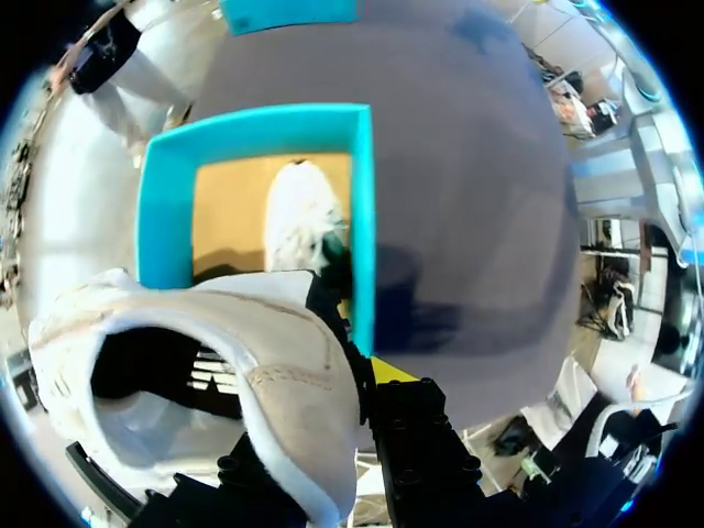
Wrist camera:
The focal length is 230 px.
Depth of the shoe seen at (x=299, y=215) from the viewer? roughly 270 mm
depth from camera for the spot at pixel (x=254, y=164) roughly 334 mm
Next, the distance between the spot at pixel (x=492, y=194) and the box seen at (x=165, y=210). roughly 566 mm
Is it the case that the spot at pixel (x=428, y=141) lies farther from the camera than the box seen at (x=165, y=210)? yes
please estimate depth for the spot at pixel (x=237, y=175) roughly 333 mm
Estimate depth: the spot at pixel (x=263, y=210). roughly 343 mm
